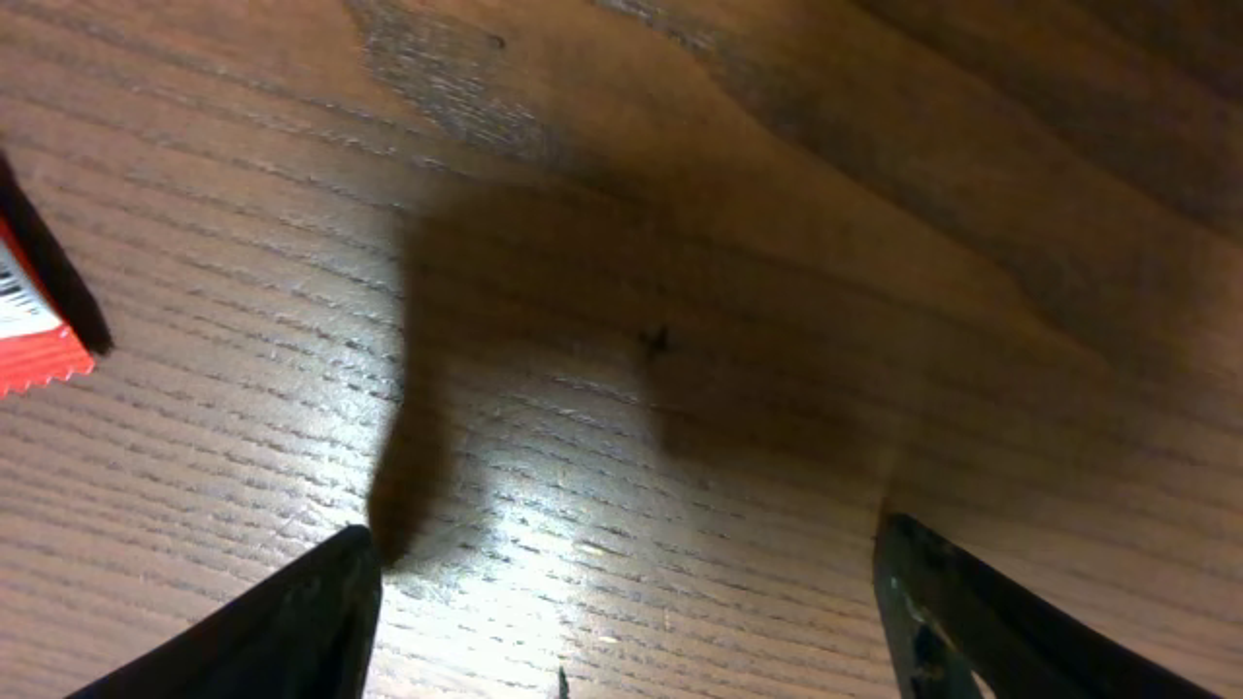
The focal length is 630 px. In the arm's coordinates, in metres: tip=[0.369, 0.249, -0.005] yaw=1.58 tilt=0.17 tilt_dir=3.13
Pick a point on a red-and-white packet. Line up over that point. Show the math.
Red-and-white packet: pixel (45, 356)
Where the gripper would land: (614, 559)
Error right in the image ≈ -0.080 m
Error up in the image ≈ 0.035 m
Image right, in the arm's axes = (cos(yaw), sin(yaw)) = (cos(1.58), sin(1.58)) = (-0.009, 1.000)
Image up, in the arm's axes = (-sin(yaw), cos(yaw)) = (-1.000, -0.009)
Move = error right * image right + error up * image up = -0.080 * (-0.009, 1.000) + 0.035 * (-1.000, -0.009) = (-0.034, -0.080) m
Target = tip + move = (0.369, 0.249) + (-0.034, -0.080) = (0.335, 0.169) m
Distance to move = sqrt((-0.034)^2 + (-0.080)^2) = 0.087 m
Lined up already (within 0.02 m)? 0.087 >= 0.02, so no
